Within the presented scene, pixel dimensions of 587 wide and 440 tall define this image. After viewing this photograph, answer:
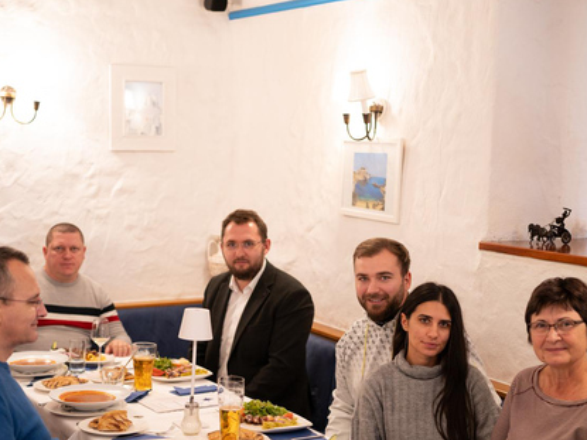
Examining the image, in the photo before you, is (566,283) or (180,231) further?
(180,231)

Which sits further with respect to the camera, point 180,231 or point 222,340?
point 180,231

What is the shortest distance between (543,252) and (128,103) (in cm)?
323

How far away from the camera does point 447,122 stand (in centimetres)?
470

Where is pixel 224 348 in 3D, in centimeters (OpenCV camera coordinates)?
(-36, 67, 473)

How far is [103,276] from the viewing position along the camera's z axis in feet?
20.5

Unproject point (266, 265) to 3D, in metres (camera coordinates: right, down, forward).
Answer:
(-0.14, 0.23, 4.71)

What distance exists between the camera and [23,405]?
8.46 feet

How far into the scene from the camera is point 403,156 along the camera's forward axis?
5026 mm

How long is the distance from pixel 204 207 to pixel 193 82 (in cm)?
88

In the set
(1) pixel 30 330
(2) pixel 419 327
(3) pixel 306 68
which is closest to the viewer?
(1) pixel 30 330

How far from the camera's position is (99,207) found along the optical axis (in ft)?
20.4

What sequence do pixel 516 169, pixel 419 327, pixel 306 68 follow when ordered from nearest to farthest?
1. pixel 419 327
2. pixel 516 169
3. pixel 306 68

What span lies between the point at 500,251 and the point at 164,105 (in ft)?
9.54

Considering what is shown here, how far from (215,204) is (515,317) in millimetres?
2893

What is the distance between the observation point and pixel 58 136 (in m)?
6.03

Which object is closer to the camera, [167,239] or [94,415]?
[94,415]

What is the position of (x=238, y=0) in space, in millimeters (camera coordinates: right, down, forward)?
(-382, -1514, 6433)

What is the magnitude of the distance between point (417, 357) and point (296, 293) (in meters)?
1.40

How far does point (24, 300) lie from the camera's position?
8.58 feet

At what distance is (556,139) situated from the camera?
458 cm

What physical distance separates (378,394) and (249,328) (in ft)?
4.67

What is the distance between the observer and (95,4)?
608 centimetres
